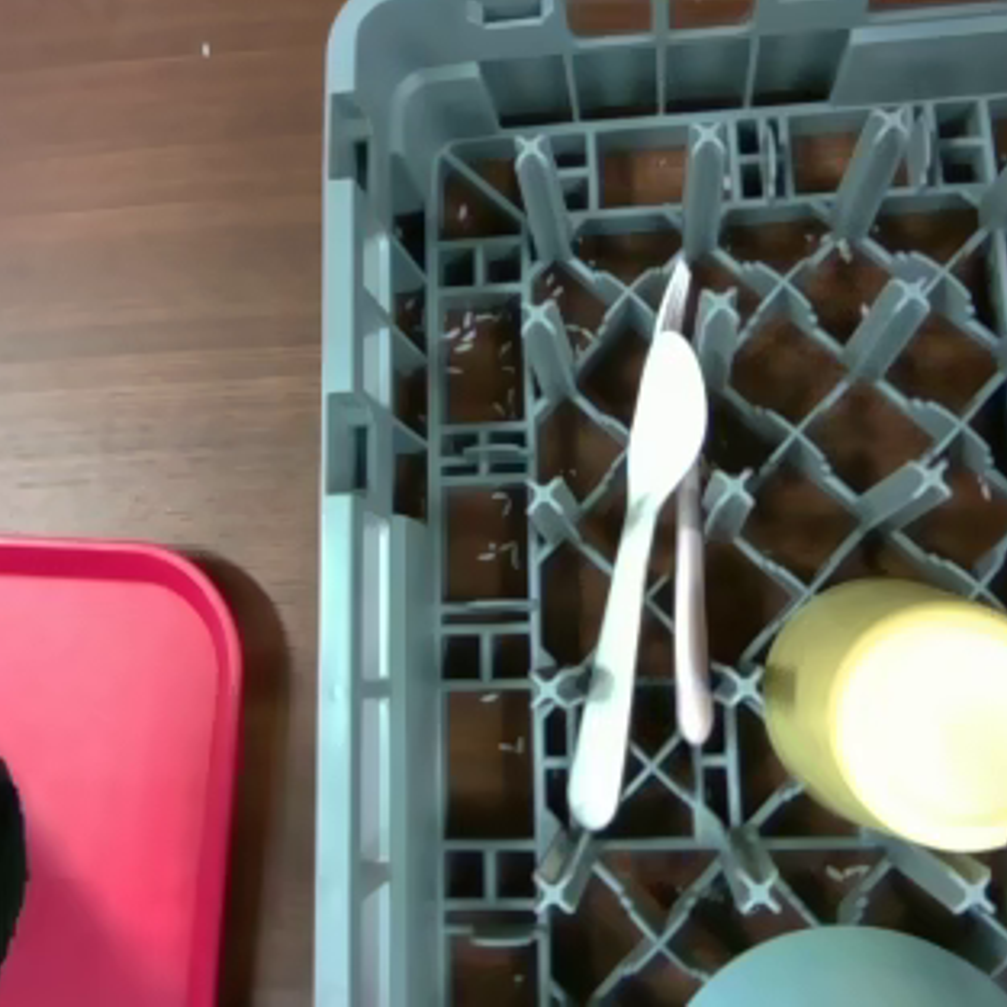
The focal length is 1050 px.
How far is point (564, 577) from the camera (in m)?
0.363
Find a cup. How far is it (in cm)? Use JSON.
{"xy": [918, 686], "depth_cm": 24.1}
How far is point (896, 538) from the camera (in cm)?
34.7
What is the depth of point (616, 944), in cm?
33.5
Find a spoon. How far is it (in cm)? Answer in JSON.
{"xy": [667, 432], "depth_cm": 32.5}
